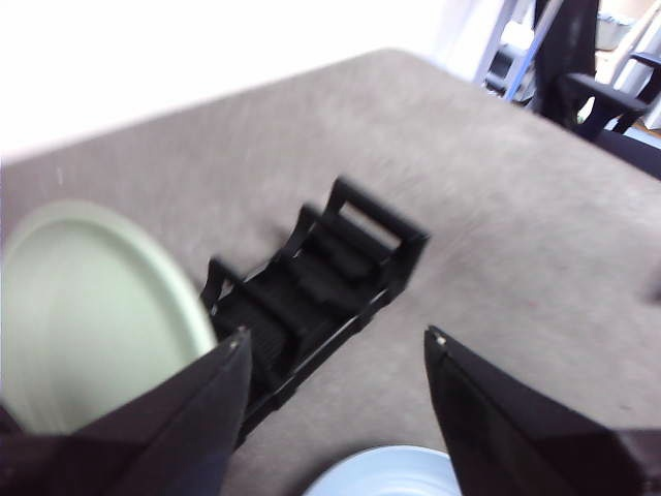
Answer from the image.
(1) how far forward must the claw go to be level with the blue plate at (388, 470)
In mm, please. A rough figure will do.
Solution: 157 millimetres
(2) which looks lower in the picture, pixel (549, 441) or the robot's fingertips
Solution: pixel (549, 441)
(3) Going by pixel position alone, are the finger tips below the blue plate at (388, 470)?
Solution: no
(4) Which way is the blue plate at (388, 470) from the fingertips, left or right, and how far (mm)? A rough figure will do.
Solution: right 38 millimetres
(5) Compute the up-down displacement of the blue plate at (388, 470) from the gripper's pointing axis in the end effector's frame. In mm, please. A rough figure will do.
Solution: down 207 millimetres
